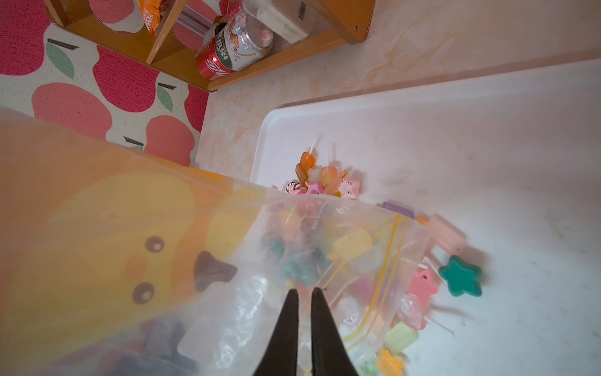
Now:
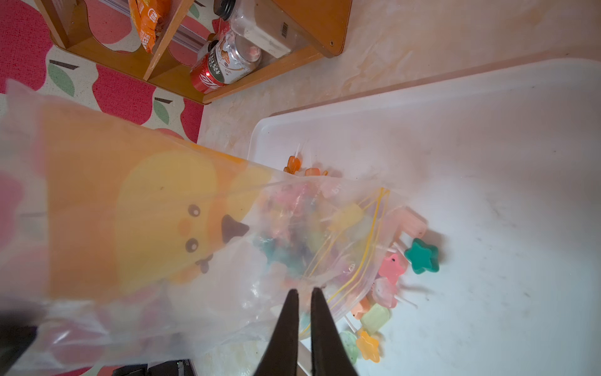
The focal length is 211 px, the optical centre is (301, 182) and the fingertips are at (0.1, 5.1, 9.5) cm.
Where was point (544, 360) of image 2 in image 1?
out of view
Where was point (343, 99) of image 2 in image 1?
[366, 91]
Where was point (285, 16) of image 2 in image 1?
out of view
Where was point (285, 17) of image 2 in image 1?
out of view
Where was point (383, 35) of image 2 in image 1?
[417, 19]
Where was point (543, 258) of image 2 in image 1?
out of view
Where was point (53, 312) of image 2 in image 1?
out of view
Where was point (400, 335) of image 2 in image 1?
[429, 360]
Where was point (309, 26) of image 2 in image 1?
[333, 7]
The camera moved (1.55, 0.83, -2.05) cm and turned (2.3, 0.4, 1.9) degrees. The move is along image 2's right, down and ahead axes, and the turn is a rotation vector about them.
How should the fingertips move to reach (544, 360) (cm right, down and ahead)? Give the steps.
Same point in image 1: out of view, so can't triangulate
Depth ≈ 11.6 cm
Right of the camera ≈ 13.4 cm
Down from the camera ≈ 9.2 cm
From the fingertips = (right, down, depth) - fingertips = (13.4, 9.2, 11.6) - (0.1, 5.1, 9.5) = (13.3, 4.1, 2.1) cm
Between the fingers? no
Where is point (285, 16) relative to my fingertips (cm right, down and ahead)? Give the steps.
Same point in image 1: out of view, so can't triangulate
Depth ≈ 20.7 cm
Right of the camera ≈ -1.6 cm
Down from the camera ≈ -15.2 cm
From the fingertips = (right, down, depth) - fingertips = (-1.6, -15.2, 20.7) - (0.1, 5.1, 9.5) = (-1.7, -20.3, 11.2) cm
Between the fingers? no
